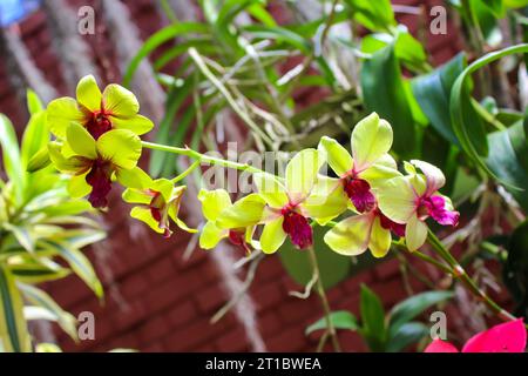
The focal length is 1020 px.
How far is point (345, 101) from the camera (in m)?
1.07
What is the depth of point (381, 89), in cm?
87.6
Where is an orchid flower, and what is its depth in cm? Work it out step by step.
Location: (97, 111)
Endpoints: (47, 109), (151, 122)
Apparent span = sqrt((151 - 47)^2 + (122 - 109)^2) = 105 px
Physical span: about 6.3 cm
Distance = focal length * physical span / apparent span = 1020 * 6.3 / 105 = 61.2 cm
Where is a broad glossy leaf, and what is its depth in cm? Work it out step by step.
Location: (390, 98)
Endpoints: (374, 53), (410, 155)
Apparent span = sqrt((410 - 374)^2 + (155 - 53)^2) = 108 px
Physical span: about 9.3 cm
Distance = focal length * physical span / apparent span = 1020 * 9.3 / 108 = 87.8 cm
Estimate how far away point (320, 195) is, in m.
0.61
